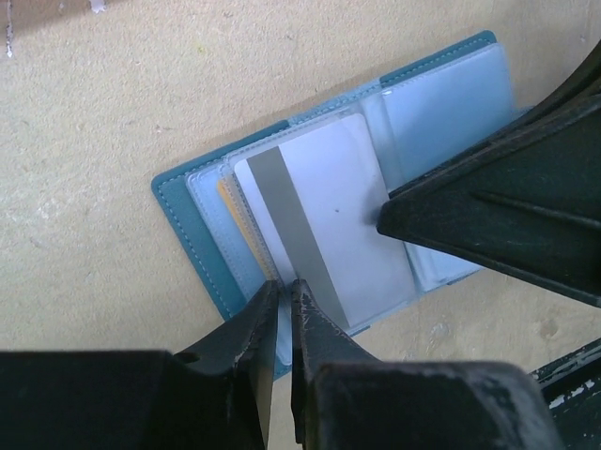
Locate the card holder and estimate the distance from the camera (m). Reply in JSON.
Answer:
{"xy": [320, 216], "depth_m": 0.146}

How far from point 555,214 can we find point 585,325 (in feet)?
0.505

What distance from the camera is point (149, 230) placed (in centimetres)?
14.3

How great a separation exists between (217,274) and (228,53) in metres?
0.088

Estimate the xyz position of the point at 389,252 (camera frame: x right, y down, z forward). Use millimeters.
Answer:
(37, 11, 159)

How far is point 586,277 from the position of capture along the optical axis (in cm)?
11.8

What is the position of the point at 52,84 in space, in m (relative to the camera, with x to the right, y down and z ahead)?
(-0.088, -0.050, 0.126)

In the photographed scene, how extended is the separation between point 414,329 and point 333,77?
5.07 inches

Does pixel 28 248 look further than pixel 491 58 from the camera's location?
No

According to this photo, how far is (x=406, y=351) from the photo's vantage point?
0.188 m

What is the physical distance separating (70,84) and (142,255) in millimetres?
66

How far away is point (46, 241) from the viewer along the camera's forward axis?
13.4cm

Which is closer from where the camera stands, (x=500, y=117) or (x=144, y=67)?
(x=144, y=67)

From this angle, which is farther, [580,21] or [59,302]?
[580,21]

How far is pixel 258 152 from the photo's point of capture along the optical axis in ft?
0.444

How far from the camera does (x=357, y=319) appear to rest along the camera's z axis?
0.534 feet

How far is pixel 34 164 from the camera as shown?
12.9 centimetres

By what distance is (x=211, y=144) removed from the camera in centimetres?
14.4
